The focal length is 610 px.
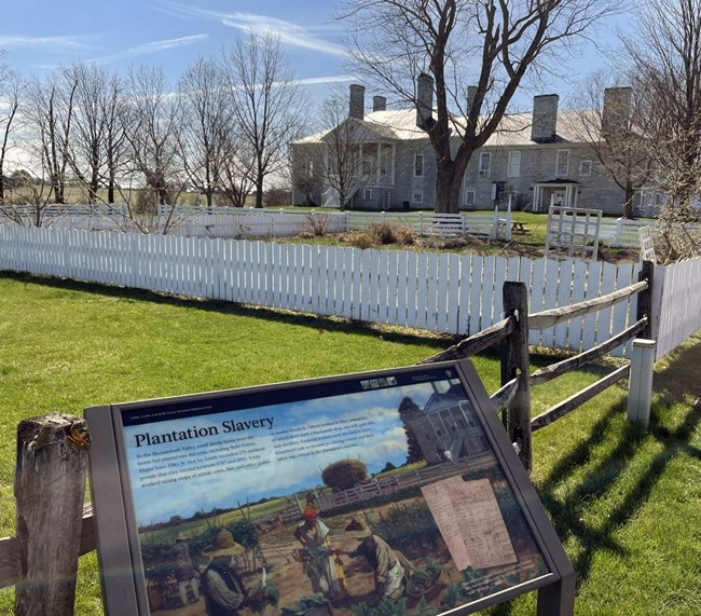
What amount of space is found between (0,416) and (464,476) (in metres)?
4.19

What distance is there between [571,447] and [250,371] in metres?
3.20

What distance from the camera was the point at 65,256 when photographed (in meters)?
13.2

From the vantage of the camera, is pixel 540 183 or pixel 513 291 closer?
pixel 513 291

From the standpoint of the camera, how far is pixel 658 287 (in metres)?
6.16

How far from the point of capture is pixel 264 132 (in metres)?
40.5

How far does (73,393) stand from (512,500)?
14.6ft

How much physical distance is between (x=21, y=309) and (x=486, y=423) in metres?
9.19

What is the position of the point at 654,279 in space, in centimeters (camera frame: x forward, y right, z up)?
(613, 305, 28)

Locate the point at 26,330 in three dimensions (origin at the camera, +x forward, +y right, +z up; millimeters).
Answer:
(8070, -4291, -300)

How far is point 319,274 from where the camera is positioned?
30.7 feet

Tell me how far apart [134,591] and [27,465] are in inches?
17.6

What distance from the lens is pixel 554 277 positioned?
7.57m

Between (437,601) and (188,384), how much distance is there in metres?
4.28

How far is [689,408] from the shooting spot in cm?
545

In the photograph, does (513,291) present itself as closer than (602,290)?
Yes

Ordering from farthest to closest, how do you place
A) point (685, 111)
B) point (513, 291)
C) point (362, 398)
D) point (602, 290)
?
point (685, 111)
point (602, 290)
point (513, 291)
point (362, 398)

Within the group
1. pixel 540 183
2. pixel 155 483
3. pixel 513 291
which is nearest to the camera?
pixel 155 483

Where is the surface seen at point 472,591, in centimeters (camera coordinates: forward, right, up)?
(198, 40, -92)

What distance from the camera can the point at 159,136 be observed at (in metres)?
33.6

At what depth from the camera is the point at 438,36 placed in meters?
25.0

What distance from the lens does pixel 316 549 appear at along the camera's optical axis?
6.06ft
